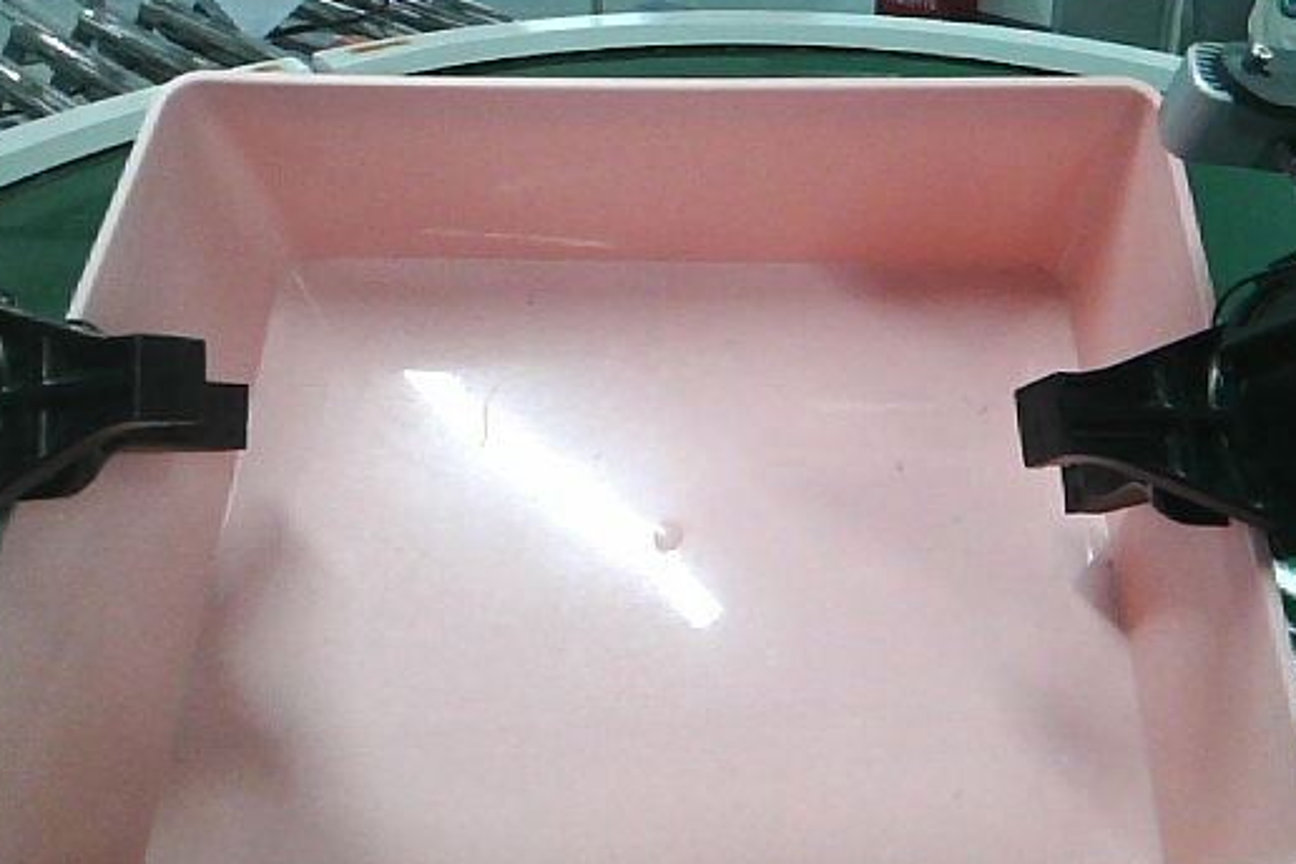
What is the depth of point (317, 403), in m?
0.442
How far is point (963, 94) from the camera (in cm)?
40.2
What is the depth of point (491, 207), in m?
0.444
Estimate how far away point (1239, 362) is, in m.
0.315
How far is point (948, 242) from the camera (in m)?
0.467
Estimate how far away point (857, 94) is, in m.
0.401
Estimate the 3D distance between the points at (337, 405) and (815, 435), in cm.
17.0
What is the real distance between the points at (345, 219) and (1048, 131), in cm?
25.3
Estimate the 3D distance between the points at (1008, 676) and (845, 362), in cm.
12.4
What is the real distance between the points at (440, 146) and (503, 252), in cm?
6.4
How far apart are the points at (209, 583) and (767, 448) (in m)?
0.189
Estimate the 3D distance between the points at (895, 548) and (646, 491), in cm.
8.7
